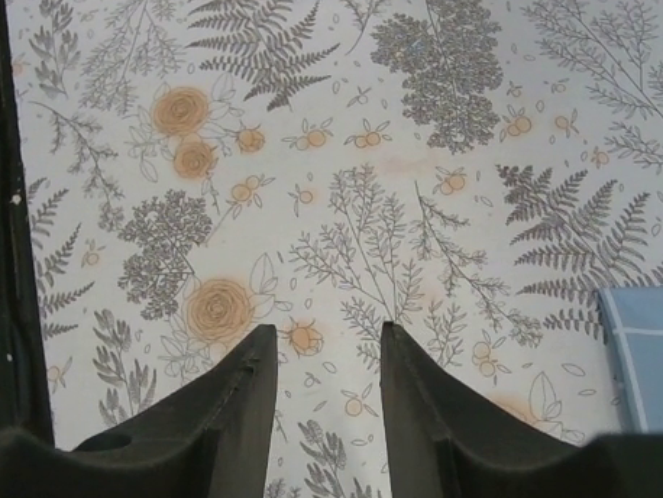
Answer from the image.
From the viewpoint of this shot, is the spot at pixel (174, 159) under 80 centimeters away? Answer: yes
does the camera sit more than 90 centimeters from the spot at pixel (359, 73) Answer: no
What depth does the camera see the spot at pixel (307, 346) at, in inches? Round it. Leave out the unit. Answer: 13
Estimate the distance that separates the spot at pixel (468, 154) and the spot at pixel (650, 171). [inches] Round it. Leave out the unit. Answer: 4
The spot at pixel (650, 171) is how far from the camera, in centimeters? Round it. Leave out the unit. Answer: 34
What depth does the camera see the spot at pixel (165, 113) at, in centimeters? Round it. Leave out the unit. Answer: 39
